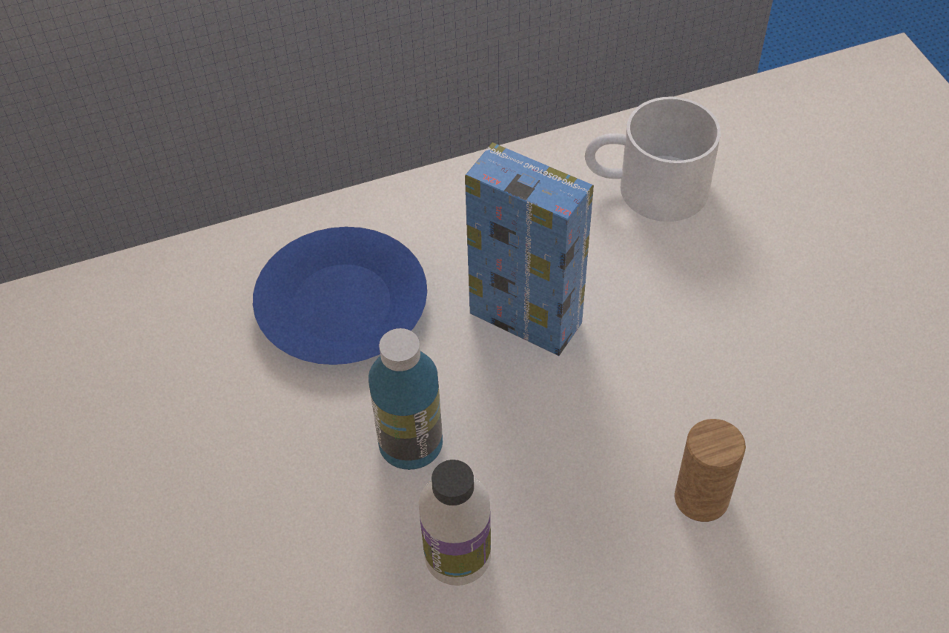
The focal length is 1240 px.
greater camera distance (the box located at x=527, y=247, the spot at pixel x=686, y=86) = The spot at pixel x=686, y=86.
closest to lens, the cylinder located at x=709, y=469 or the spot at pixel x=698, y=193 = The cylinder located at x=709, y=469.
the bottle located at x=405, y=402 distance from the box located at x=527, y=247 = 6.4 in.
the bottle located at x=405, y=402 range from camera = 37.0 in.
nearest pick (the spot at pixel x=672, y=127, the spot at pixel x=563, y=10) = The spot at pixel x=672, y=127.
